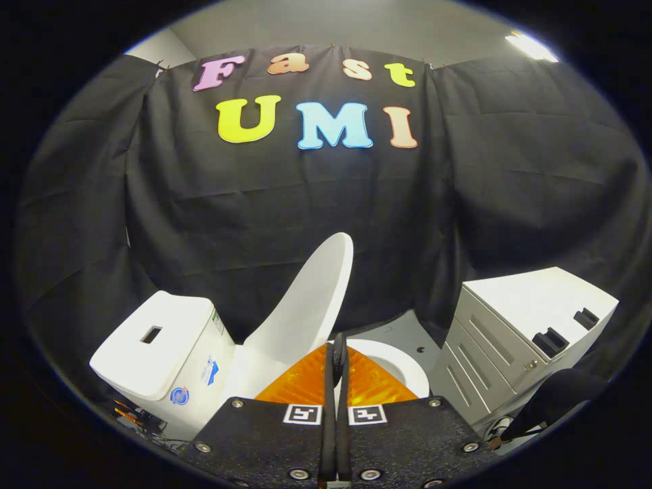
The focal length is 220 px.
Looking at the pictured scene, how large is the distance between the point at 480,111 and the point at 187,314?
1.618 metres

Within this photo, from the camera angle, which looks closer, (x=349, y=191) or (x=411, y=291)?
(x=349, y=191)

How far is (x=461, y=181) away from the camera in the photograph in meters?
1.025

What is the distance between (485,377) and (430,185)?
3.819ft

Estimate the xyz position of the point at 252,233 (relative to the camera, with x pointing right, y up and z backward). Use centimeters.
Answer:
(-34.6, 5.9, -101.5)

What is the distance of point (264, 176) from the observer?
977 mm

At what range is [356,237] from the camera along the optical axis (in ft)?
3.710

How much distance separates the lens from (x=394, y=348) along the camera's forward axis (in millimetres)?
466

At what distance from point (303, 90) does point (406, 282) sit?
144.4 centimetres

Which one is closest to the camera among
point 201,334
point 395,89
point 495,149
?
point 201,334

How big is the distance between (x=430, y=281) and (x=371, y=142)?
1031 mm

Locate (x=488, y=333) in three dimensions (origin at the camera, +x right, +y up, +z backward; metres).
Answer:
(0.384, -0.239, -0.383)

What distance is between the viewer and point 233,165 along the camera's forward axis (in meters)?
0.933

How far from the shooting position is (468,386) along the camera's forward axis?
39.1 centimetres

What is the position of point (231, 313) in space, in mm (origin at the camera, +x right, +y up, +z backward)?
(-516, -416, -1068)

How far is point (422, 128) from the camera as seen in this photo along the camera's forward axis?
1.083 metres

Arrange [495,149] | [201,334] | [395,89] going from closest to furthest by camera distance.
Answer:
[201,334] < [495,149] < [395,89]

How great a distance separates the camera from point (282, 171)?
99.0 centimetres

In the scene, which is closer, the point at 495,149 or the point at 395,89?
the point at 495,149

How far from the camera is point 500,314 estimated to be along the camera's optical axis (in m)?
0.352

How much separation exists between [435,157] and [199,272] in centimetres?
148.3

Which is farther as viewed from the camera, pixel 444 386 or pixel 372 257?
pixel 372 257

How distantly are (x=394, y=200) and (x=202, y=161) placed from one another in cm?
101.9
